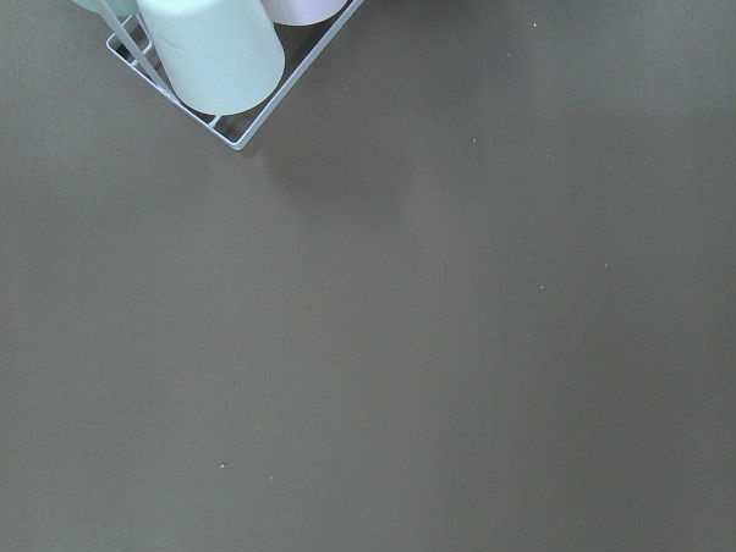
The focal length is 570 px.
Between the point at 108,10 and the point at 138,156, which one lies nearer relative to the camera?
the point at 108,10

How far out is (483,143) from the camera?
0.47 meters

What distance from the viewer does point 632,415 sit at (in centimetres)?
44.4

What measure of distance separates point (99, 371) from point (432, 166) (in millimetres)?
310

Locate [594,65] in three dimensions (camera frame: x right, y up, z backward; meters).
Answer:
(0.189, 0.175, -0.472)

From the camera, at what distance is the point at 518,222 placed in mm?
458

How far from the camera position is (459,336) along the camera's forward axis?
449 mm

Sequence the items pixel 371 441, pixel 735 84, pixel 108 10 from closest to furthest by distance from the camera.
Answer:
pixel 108 10 → pixel 371 441 → pixel 735 84

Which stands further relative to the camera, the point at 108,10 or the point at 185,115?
the point at 185,115

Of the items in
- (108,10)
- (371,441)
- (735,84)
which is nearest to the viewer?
(108,10)

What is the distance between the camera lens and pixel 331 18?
472mm

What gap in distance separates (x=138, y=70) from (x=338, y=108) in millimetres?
167

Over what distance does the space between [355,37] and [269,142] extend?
114mm

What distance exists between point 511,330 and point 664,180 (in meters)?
0.18

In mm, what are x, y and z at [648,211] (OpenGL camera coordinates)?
(227, 52, -460)

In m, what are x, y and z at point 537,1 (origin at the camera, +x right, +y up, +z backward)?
(0.142, 0.231, -0.477)

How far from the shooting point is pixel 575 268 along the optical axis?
0.46 metres

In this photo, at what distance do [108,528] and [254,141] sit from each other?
1.058 ft

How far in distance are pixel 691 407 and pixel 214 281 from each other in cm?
38.9

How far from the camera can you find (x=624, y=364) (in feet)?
1.47

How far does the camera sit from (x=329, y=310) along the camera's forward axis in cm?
45.1

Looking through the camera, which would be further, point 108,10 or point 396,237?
point 396,237

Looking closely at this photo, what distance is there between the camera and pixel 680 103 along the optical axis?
1.538 feet
